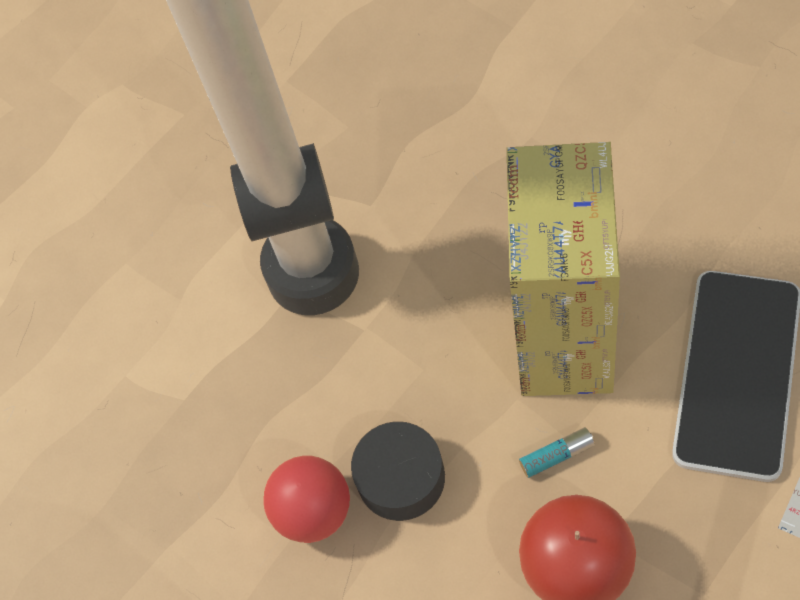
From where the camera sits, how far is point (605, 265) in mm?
779

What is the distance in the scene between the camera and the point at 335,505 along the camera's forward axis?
2.857ft

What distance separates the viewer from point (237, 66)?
0.724 meters

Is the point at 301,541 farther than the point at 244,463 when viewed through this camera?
No

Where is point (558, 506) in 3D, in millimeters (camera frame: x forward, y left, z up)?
(837, -98, -127)

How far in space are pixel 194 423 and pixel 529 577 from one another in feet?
0.881

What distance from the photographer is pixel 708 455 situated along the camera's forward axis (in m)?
0.893

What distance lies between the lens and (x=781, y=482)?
888mm

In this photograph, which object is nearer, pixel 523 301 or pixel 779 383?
pixel 523 301

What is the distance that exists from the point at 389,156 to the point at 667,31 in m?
0.239

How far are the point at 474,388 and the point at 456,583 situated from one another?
138 mm

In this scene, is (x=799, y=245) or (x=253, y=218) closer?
(x=253, y=218)

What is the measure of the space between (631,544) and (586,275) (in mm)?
177

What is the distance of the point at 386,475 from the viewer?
89.2 cm

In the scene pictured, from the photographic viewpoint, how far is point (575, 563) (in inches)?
32.06

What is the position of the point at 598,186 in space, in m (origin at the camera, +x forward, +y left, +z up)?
(0.803, -0.117, 0.067)

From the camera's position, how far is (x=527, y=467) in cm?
89.8
